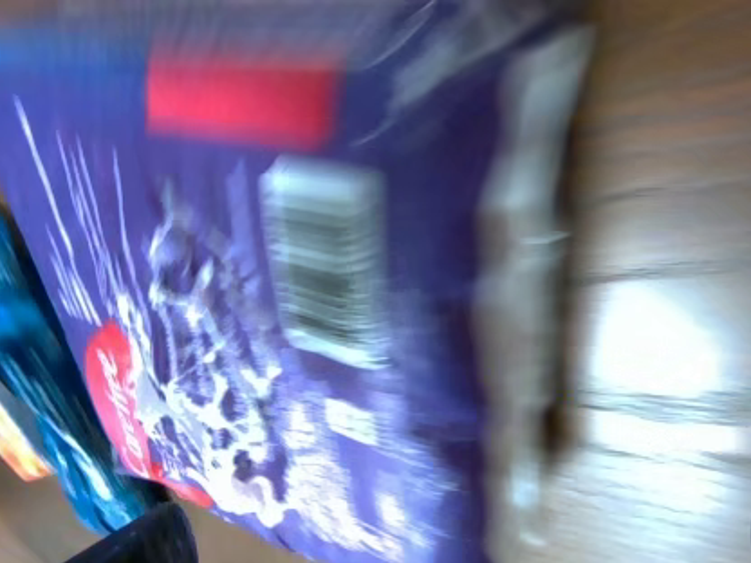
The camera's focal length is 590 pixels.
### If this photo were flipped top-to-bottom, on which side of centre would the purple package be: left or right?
left

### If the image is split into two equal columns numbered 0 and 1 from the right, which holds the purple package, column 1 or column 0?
column 1

